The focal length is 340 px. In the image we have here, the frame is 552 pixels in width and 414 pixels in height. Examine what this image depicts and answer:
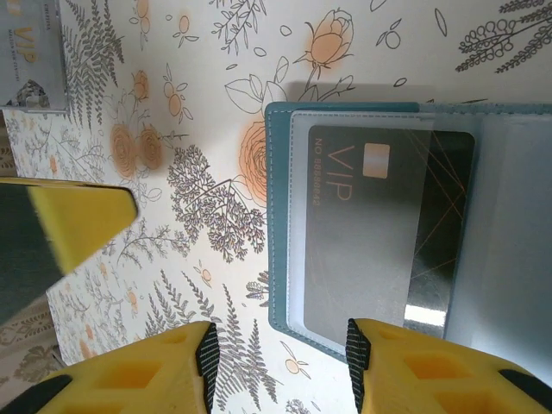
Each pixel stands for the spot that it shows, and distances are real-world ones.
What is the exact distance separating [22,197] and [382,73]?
133mm

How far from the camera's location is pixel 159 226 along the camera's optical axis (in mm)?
233

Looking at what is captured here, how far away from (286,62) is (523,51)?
0.080m

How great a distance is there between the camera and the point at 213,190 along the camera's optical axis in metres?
0.185

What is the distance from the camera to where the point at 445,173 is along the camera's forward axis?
0.097 m

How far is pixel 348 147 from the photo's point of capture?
115mm

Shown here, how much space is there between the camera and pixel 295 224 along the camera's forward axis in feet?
0.452

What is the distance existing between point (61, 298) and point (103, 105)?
1.114ft

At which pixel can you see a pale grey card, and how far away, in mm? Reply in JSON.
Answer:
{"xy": [30, 52], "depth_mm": 274}

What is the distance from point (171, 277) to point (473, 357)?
20.6cm

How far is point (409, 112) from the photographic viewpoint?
0.101 meters

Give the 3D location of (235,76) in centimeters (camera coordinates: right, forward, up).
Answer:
(-2.0, 15.6, 6.1)

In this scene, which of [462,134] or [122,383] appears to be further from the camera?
[462,134]

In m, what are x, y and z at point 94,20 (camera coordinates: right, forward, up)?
(-0.130, 0.236, 0.132)

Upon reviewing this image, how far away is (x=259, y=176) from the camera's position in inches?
6.27

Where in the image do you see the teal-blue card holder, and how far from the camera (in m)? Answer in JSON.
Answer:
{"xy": [278, 216], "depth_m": 0.143}

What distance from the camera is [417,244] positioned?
106 mm

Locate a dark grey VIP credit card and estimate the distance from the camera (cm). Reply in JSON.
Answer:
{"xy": [379, 233], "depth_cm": 11.4}

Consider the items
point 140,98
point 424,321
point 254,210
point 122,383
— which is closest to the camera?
point 122,383
